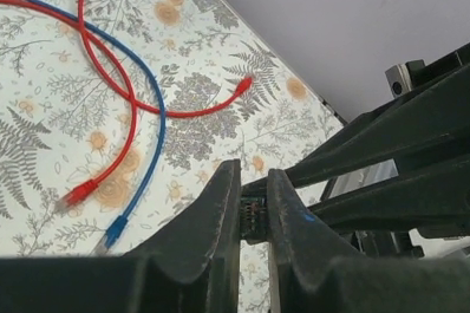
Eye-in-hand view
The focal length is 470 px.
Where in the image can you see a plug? 254,217
